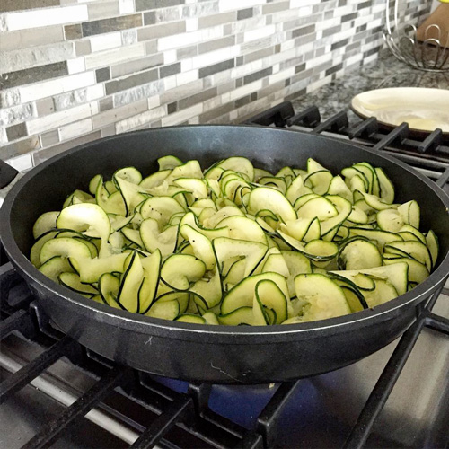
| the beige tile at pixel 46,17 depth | 0.678 metres |
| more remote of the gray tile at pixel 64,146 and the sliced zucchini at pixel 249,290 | The gray tile |
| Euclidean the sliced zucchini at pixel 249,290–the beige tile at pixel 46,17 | 0.298 metres |
